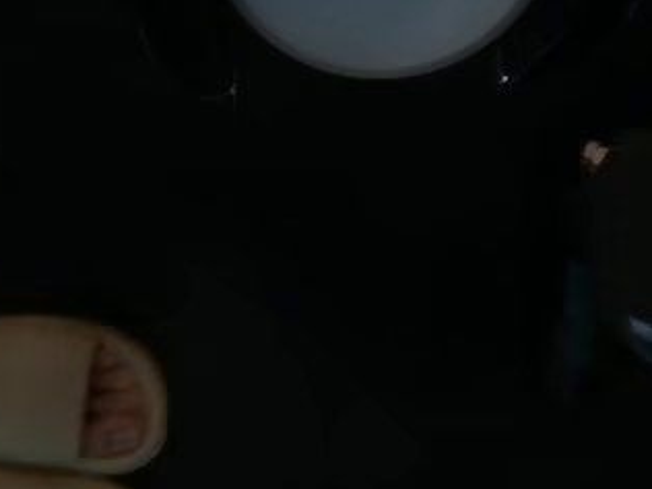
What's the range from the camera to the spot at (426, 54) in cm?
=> Approx. 8 cm.
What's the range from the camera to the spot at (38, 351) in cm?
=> Approx. 54 cm.
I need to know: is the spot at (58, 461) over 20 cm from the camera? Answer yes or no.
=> Yes.
